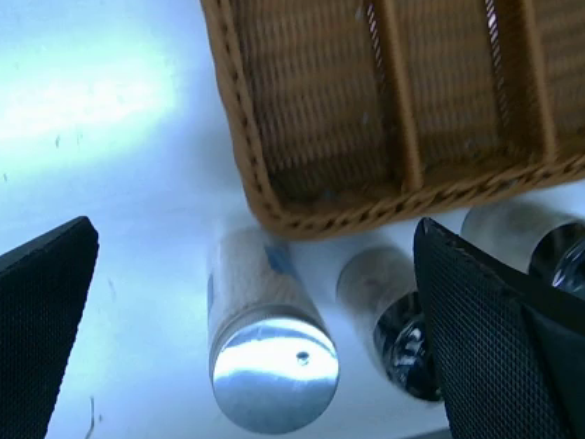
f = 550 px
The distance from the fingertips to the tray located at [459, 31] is 28.5 centimeters.
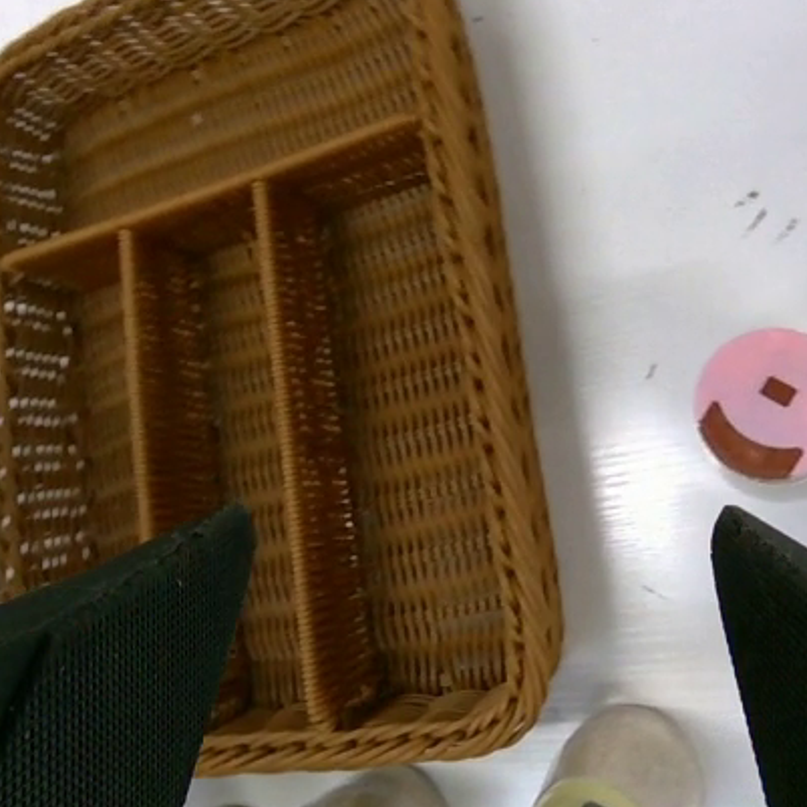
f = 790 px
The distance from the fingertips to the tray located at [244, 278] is 33.0 centimeters.
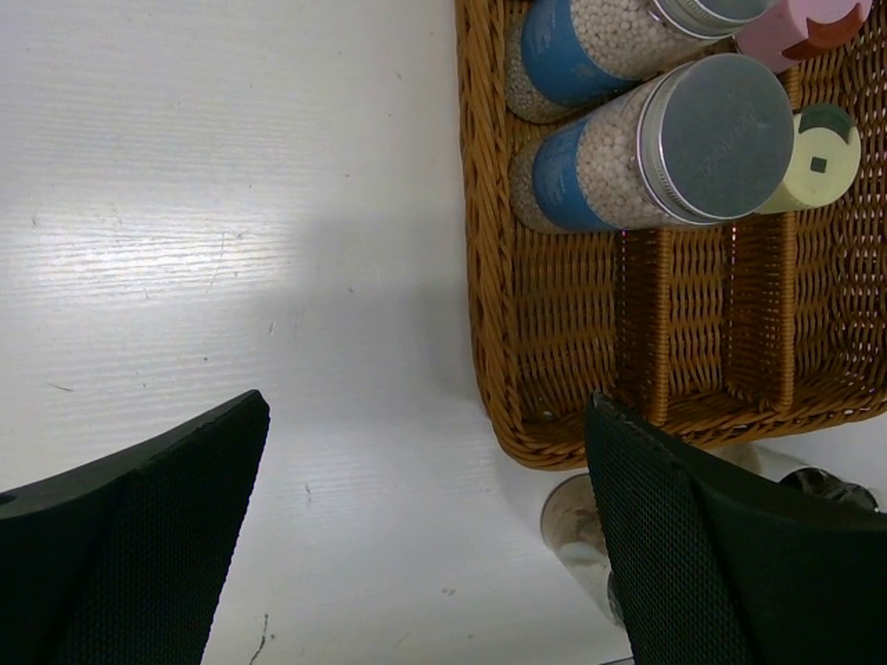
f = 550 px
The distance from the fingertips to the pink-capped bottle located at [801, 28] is 24.5 centimeters.
